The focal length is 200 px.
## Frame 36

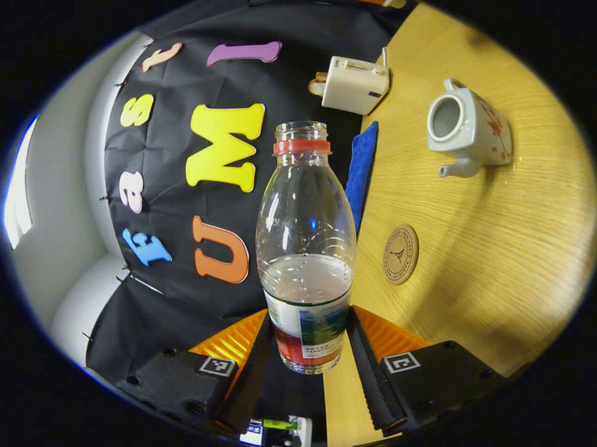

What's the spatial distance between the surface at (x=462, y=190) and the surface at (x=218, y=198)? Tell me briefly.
About 0.717 m, straight-line.
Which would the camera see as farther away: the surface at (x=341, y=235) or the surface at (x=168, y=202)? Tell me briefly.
The surface at (x=168, y=202) sits farther back.
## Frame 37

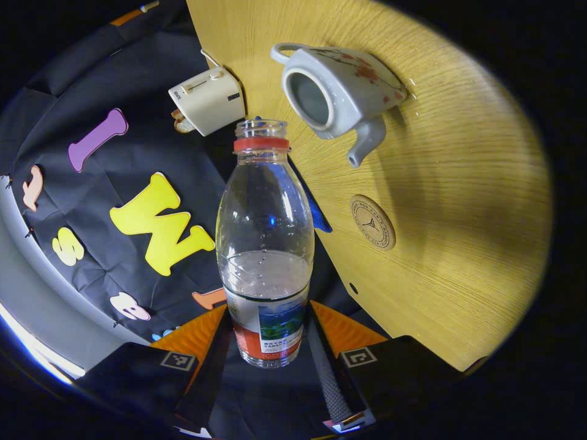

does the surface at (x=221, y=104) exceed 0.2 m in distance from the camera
Yep
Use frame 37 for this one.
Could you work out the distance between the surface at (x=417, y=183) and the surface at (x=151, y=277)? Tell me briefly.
roughly 0.873 m
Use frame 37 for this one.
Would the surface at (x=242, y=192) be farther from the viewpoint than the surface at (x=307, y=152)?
Nope
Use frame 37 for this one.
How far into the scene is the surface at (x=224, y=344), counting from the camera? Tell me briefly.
Approximately 0.091 m.
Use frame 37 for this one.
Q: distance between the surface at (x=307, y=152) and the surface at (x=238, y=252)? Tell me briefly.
0.298 m or so.
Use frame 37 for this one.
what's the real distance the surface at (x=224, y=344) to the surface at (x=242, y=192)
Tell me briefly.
roughly 0.103 m
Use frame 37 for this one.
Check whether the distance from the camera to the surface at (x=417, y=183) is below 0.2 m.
Yep
